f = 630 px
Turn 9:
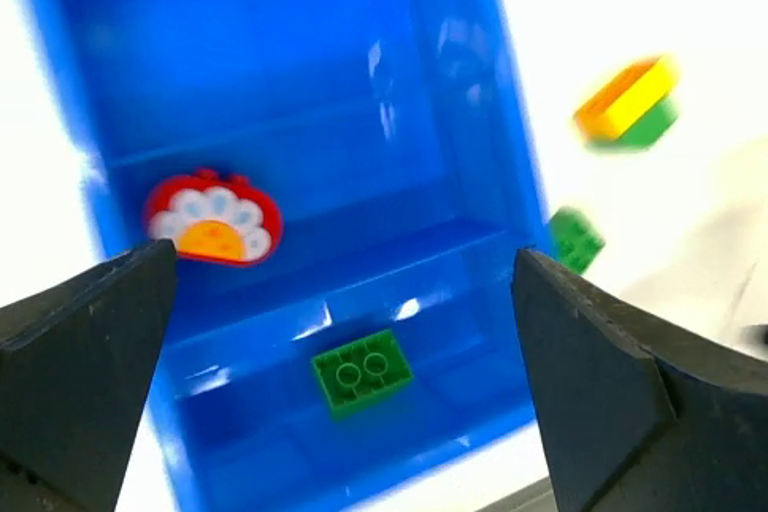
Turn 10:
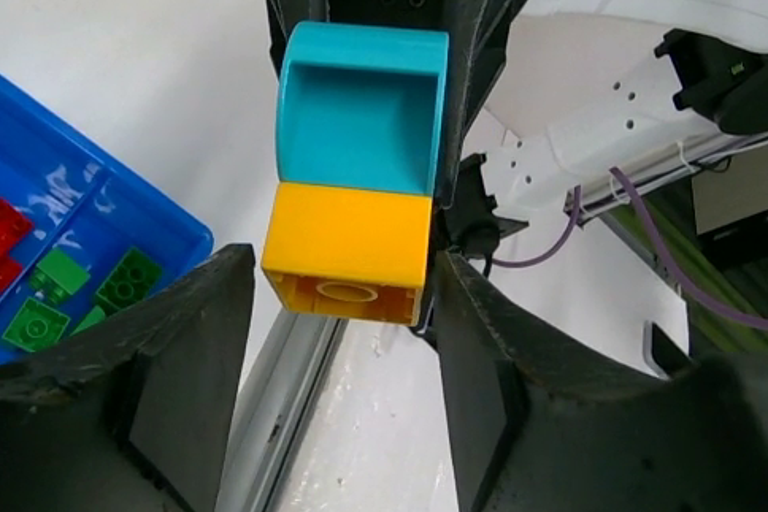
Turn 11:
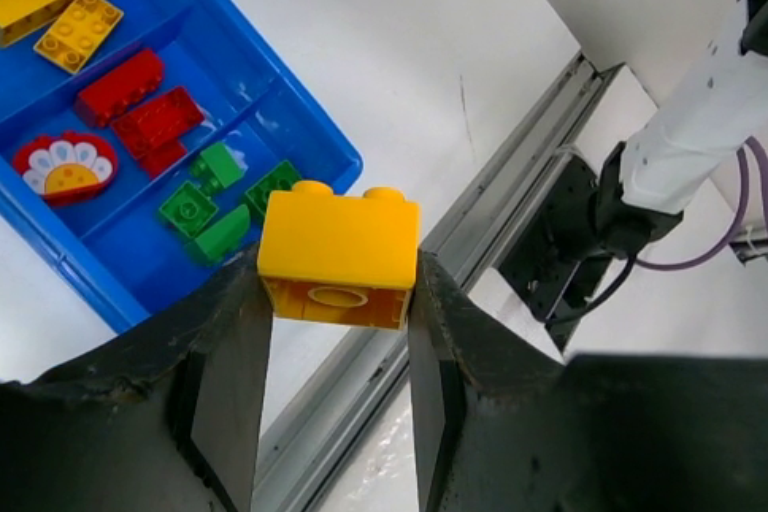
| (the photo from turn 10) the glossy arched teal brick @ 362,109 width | 3 centimeters. |
